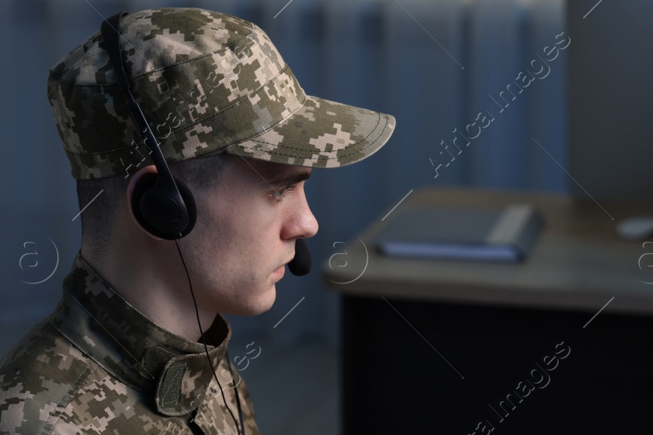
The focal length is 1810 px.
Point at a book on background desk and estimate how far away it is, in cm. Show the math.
Pixel: (463, 233)
Endpoints: (373, 237), (543, 227)
Span in the image = sqrt((543 - 373)^2 + (237 - 227)^2) = 170 px
True span: about 22.8 cm
Depth = focal length * true span / span in the image = 1810 * 22.8 / 170 = 242.8 cm
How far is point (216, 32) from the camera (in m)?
1.388
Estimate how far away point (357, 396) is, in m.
2.376
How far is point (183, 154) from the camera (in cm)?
136.3
